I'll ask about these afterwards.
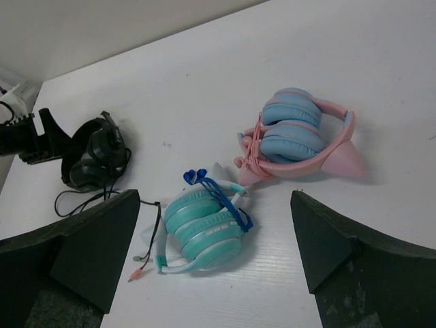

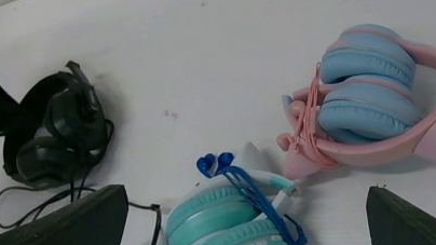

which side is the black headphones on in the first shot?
left

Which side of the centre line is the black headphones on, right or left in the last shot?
left

